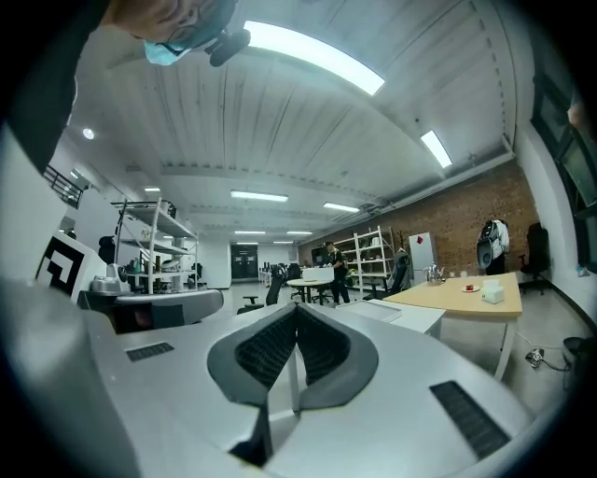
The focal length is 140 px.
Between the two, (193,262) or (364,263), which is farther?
(193,262)

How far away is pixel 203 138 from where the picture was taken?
1507 mm

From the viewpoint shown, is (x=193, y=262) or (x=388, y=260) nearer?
(x=388, y=260)

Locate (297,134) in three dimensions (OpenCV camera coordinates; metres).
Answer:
(-0.025, -1.398, 1.709)

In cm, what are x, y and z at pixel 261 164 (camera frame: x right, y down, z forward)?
(-65.2, -124.7, 227.8)

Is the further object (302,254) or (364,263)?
(302,254)

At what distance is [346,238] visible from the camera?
5615 millimetres

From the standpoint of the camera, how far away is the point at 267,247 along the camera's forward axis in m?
6.49

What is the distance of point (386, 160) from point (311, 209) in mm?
2723

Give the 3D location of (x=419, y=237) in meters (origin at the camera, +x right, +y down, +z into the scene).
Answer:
(2.740, 0.037, 2.643)

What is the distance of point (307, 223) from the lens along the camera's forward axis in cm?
602.6

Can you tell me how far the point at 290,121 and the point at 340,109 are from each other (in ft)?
2.09

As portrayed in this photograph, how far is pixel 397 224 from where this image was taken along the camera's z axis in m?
3.63

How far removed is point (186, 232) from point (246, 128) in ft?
7.64

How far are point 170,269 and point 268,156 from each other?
264.9 centimetres

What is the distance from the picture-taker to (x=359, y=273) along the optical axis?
162.02 inches

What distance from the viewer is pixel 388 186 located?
3.17 m

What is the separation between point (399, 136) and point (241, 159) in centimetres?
255.1

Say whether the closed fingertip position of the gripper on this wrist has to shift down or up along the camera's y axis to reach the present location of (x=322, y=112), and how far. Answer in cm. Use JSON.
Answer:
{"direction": "up", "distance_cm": 154.0}

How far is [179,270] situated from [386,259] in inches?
194.95

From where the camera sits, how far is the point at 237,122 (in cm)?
139.5

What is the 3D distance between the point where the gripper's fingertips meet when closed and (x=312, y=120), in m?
2.06

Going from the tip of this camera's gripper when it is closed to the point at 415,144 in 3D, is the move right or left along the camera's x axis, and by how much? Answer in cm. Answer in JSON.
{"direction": "right", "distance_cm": 177.8}

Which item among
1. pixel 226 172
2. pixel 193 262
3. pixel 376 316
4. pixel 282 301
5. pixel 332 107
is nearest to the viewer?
pixel 376 316

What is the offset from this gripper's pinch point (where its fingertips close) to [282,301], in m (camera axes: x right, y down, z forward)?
(-0.492, 1.891, 3.870)

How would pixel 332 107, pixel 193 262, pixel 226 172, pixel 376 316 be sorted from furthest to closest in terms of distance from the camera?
pixel 193 262 > pixel 226 172 > pixel 332 107 > pixel 376 316

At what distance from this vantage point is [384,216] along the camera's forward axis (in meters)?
4.04
